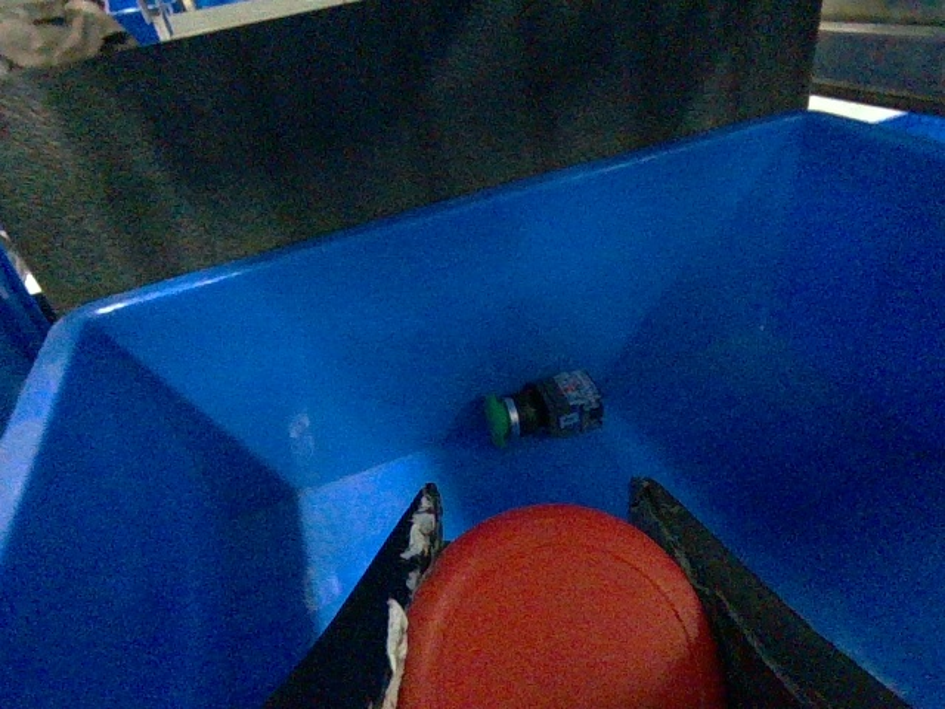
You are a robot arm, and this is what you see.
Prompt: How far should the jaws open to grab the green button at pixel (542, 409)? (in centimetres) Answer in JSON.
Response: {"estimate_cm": 3.7}

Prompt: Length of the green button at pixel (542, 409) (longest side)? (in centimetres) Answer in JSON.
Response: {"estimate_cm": 7.4}

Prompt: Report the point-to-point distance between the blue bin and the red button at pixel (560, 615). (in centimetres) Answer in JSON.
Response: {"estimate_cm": 29.8}

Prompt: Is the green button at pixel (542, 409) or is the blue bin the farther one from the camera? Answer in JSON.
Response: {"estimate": "green button"}

